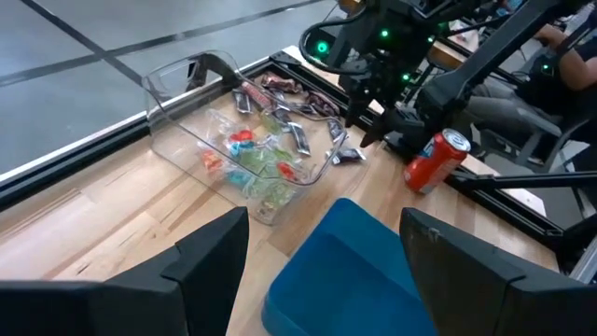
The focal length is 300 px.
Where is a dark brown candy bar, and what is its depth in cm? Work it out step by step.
Pixel: (324, 105)
Edges: (308, 92), (336, 116)
Size in pixels = √((336 − 308)² + (116 − 92)²) = 37 px
Actual size ≈ 8.4 cm
Distance from the camera = focal length × actual size / size in pixels = 300 × 8.4 / 37 = 68.1 cm
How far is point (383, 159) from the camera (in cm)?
63.0
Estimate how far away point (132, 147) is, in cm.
42.7
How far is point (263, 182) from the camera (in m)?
0.460
